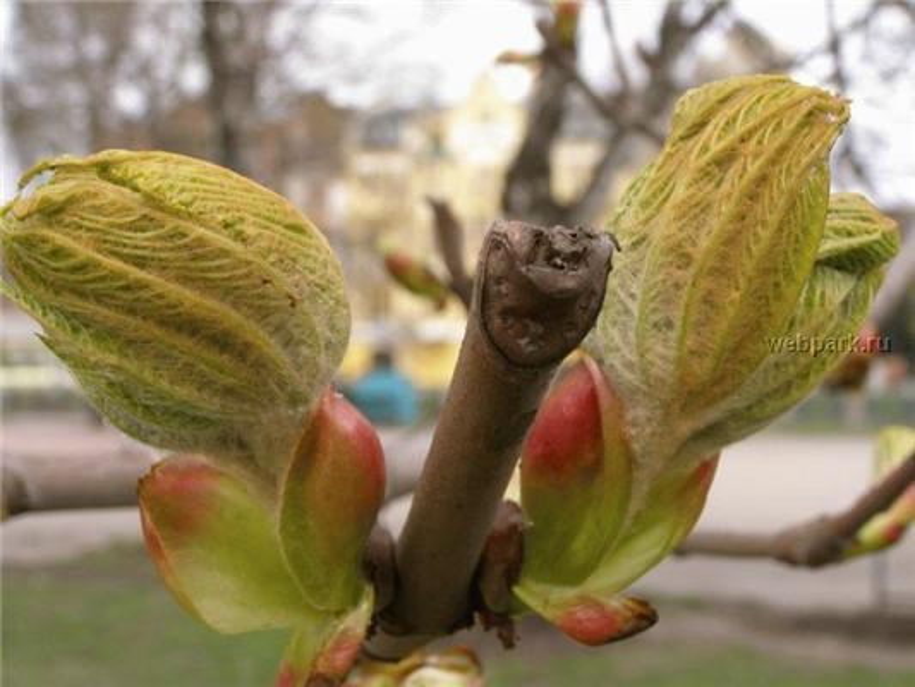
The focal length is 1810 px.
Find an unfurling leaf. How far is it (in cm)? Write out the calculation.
Location: (694, 339)
Endpoints: (555, 622), (823, 91)
Size in pixels = sqrt((823 - 555)**2 + (622 - 91)**2) = 595 px
Real size ~ 5.2 cm
Depth = focal length * real size / size in pixels = 1810 * 5.2 / 595 = 15.8 cm
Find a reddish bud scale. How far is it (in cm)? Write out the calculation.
Location: (574, 478)
Endpoints: (560, 583), (589, 359)
Size in pixels = sqrt((589 - 560)**2 + (583 - 359)**2) = 226 px
Real size ~ 2.0 cm
Depth = focal length * real size / size in pixels = 1810 * 2.0 / 226 = 16.0 cm
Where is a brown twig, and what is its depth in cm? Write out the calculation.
Location: (490, 418)
Endpoints: (397, 658), (562, 229)
Size in pixels = sqrt((562 - 397)**2 + (658 - 229)**2) = 460 px
Real size ~ 3.6 cm
Depth = focal length * real size / size in pixels = 1810 * 3.6 / 460 = 14.2 cm
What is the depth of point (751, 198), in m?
0.150
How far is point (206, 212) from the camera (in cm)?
14.9
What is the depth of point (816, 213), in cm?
15.1
